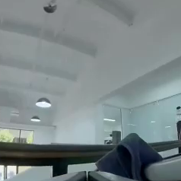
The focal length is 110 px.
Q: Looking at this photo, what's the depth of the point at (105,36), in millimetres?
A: 3995 millimetres from the camera.
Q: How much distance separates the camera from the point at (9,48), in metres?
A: Approximately 3.763 metres.
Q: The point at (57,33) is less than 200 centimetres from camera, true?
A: No.
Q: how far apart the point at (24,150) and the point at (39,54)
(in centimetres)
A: I'd say 463.4 centimetres.
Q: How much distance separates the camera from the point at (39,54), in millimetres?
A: Close to 4279 millimetres.
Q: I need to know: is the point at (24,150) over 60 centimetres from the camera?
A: No.
